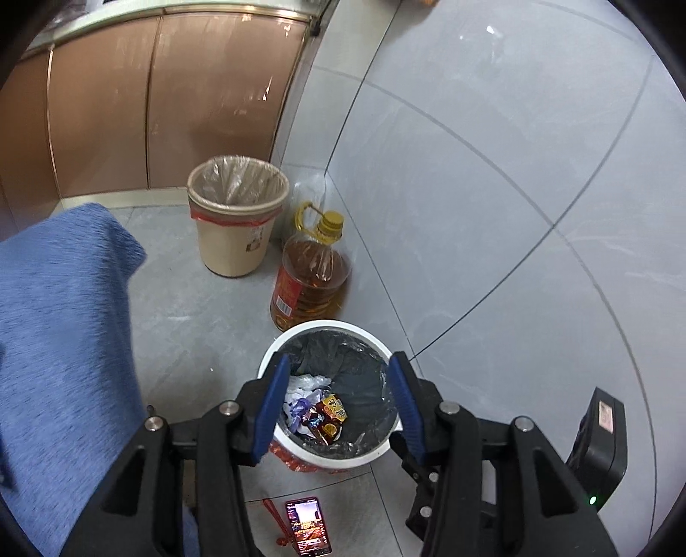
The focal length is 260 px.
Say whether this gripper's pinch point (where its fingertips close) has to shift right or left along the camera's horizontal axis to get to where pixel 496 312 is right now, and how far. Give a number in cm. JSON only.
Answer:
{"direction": "right", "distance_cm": 19.4}

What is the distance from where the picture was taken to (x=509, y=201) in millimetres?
256

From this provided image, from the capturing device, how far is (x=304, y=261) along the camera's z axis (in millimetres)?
563

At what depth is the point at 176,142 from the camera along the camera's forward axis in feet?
2.141

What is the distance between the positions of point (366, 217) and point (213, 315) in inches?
18.74

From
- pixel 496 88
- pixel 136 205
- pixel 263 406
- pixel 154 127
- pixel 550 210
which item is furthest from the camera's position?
pixel 136 205

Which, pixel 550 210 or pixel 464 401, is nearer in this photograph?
pixel 550 210

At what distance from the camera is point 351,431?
457mm

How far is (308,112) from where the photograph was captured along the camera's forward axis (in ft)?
1.893

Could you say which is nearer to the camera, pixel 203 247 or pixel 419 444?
pixel 419 444

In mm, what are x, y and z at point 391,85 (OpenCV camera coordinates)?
(110, -436, 432)

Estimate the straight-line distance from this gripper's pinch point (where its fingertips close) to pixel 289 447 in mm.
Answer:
260

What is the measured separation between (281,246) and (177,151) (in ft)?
1.686

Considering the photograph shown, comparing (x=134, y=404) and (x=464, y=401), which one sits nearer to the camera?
(x=134, y=404)

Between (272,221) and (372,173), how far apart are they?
295 millimetres

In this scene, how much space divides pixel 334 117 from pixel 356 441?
75.6 centimetres

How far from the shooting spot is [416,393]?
0.087 metres

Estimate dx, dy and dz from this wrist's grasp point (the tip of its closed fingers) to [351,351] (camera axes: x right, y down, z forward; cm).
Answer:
(2.2, 8.6, 36.1)

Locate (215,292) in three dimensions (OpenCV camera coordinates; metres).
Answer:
(-0.361, 0.012, 0.706)

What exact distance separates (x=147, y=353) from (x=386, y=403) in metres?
0.579

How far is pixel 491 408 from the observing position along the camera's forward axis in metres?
0.281

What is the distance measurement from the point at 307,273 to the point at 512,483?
1.752 feet

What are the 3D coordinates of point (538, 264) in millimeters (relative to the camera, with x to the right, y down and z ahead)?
(219, -27, 230)

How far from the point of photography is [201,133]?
666mm

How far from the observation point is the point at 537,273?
233mm

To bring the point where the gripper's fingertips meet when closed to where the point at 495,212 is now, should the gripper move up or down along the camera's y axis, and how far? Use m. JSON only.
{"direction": "up", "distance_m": 0.130}

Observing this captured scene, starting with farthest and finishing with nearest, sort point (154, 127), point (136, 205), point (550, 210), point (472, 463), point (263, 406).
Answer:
1. point (136, 205)
2. point (154, 127)
3. point (550, 210)
4. point (263, 406)
5. point (472, 463)
